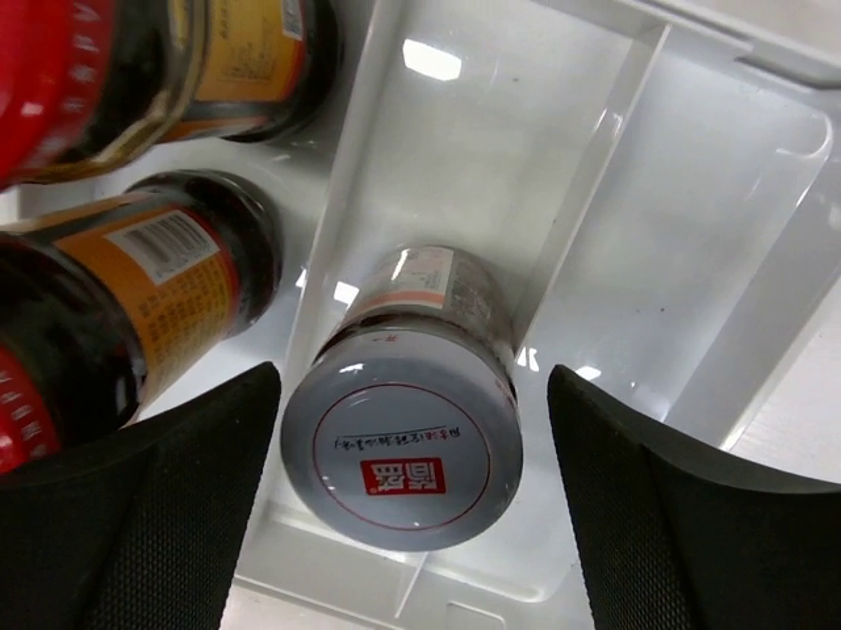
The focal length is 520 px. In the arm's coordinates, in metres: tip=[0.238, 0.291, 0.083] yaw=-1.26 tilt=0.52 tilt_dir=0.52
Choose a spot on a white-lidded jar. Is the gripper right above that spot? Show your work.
White-lidded jar: pixel (401, 440)
Where the gripper would land: (411, 377)
Offset right in the image ≈ 0.002 m
Offset up in the image ≈ -0.003 m
Image right, in the arm's axes = (cos(yaw), sin(yaw)) = (cos(-1.26), sin(-1.26)) = (0.306, -0.952)
Image up, in the arm's axes = (-sin(yaw), cos(yaw)) = (0.952, 0.306)
Move = offset right × image right + offset up × image up = 0.002 × (0.306, -0.952) + (-0.003) × (0.952, 0.306) = (-0.002, -0.003) m
New position = tip + move = (0.238, 0.291) + (-0.002, -0.003) = (0.236, 0.288) m
Length of the move = √((-0.002)² + (-0.003)²) = 0.004 m
Lined up (within 0.02 m)? 0.004 < 0.02, so yes
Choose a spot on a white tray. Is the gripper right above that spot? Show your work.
White tray: pixel (640, 180)
Where the gripper would land: (411, 377)
Offset right in the image ≈ 0.073 m
Offset up in the image ≈ 0.049 m
Image right, in the arm's axes = (cos(yaw), sin(yaw)) = (cos(-1.26), sin(-1.26)) = (0.306, -0.952)
Image up, in the arm's axes = (-sin(yaw), cos(yaw)) = (0.952, 0.306)
Move = offset right × image right + offset up × image up = 0.073 × (0.306, -0.952) + 0.049 × (0.952, 0.306) = (0.069, -0.055) m
New position = tip + move = (0.238, 0.291) + (0.069, -0.055) = (0.307, 0.236) m
Length of the move = √(0.069² + (-0.055)²) = 0.088 m
Lined up (within 0.02 m)? 0.088 ≥ 0.02, so no
